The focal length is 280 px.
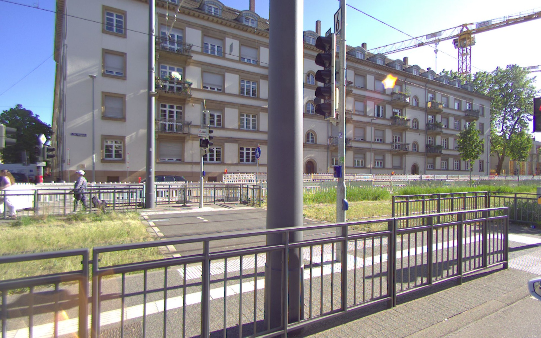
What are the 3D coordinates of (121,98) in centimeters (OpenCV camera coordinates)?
(-1184, -550, 2177)

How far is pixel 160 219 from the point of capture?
8.64 m

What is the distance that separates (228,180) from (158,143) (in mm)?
10188

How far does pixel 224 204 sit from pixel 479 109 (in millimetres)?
55670

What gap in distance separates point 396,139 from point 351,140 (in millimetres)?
9047

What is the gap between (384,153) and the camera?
37.1 meters

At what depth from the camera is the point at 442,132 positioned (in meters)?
43.7

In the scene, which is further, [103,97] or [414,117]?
[414,117]

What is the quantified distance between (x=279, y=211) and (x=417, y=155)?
3672 cm

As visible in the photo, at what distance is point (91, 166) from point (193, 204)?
496 inches

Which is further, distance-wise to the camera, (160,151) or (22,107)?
(22,107)

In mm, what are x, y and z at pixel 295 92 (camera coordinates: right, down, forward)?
(210, -688, 2538)

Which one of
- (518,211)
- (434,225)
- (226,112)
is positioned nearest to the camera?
(434,225)

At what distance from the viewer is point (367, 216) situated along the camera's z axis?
956cm

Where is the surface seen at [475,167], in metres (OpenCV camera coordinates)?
(35.75, -0.61, 48.91)

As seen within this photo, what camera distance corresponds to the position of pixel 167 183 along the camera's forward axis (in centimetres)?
1258

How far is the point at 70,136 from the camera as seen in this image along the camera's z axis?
20.1 metres

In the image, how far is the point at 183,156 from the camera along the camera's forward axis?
78.9ft

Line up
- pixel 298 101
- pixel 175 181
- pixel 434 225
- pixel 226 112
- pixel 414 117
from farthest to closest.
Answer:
pixel 414 117, pixel 226 112, pixel 175 181, pixel 434 225, pixel 298 101

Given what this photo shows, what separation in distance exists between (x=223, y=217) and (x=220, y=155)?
57.0 ft

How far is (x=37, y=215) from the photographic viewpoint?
28.2 ft

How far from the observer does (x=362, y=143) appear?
34.9 metres

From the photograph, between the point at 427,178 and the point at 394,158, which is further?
the point at 394,158
